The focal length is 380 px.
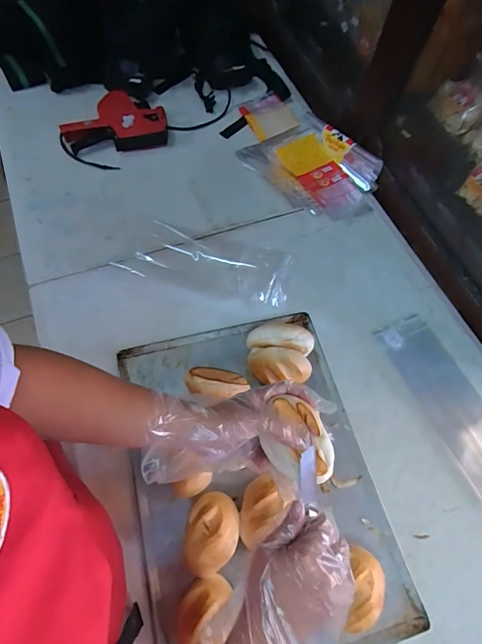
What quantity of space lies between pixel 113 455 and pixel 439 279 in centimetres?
62.4

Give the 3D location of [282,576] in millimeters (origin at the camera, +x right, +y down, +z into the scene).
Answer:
(36, 216, 320)

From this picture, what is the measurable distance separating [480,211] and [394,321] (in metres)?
0.230

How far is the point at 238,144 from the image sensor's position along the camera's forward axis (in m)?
0.829

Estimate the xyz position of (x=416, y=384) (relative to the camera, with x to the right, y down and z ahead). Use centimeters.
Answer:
(28.5, 10.1, 61.2)

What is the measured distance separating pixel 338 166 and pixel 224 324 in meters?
0.434

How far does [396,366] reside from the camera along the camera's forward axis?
62.6 centimetres

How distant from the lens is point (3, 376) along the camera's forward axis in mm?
305

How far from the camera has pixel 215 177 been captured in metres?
0.773

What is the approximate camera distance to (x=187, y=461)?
0.368 m

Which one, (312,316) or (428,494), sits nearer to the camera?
(428,494)

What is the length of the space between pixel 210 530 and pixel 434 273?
0.578 meters

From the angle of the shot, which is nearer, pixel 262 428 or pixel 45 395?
pixel 45 395

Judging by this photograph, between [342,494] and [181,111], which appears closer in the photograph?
[342,494]

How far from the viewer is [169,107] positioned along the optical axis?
2.907 feet

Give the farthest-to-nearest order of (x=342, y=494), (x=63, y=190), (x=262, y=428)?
(x=63, y=190)
(x=342, y=494)
(x=262, y=428)

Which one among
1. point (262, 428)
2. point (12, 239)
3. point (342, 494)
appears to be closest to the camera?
point (262, 428)

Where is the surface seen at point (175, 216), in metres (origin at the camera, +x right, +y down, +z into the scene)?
(-0.123, -0.200, 0.715)

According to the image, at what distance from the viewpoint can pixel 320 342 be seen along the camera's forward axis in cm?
64.7

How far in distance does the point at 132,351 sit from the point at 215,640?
0.389 m

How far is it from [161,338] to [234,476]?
24.0cm

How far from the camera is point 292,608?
31.8cm

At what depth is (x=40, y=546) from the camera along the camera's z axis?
0.678ft
